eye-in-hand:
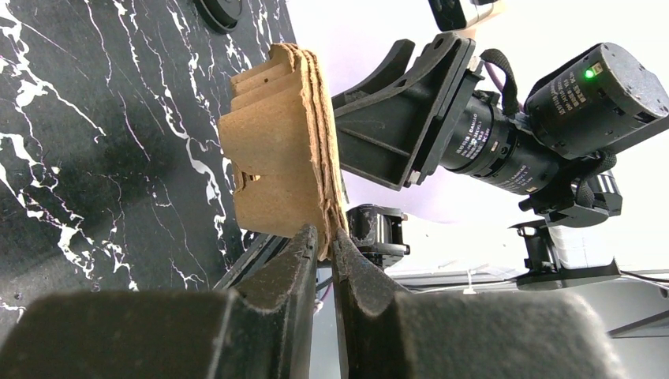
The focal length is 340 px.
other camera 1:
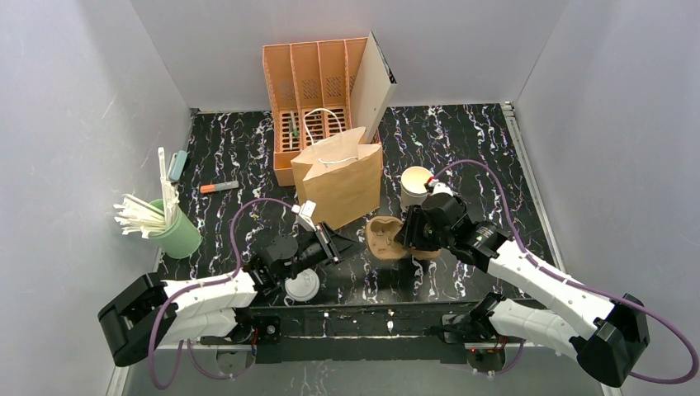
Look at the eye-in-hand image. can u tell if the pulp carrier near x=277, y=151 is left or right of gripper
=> Left!
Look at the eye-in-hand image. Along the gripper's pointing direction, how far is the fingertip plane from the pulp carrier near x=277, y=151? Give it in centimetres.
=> I'd say 3.0 centimetres.
